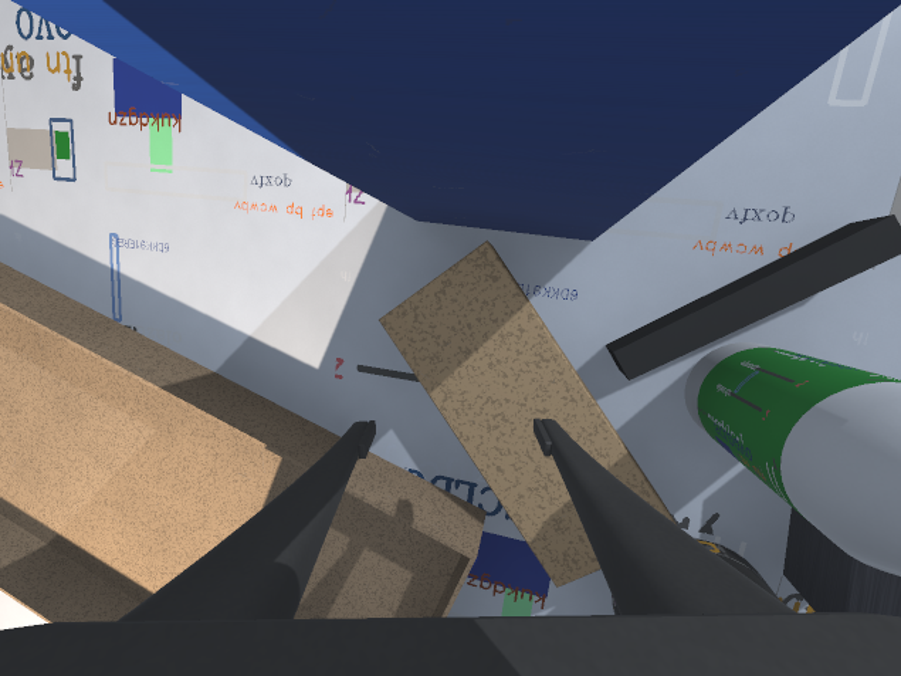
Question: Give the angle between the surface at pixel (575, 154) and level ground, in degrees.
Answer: 90 degrees

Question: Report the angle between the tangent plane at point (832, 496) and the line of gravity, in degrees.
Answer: 24 degrees

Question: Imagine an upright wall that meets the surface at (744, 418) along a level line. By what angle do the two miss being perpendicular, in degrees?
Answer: 90 degrees

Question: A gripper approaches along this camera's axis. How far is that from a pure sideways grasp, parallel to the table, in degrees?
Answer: 75 degrees

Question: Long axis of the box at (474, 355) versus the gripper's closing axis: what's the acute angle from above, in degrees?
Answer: 56 degrees

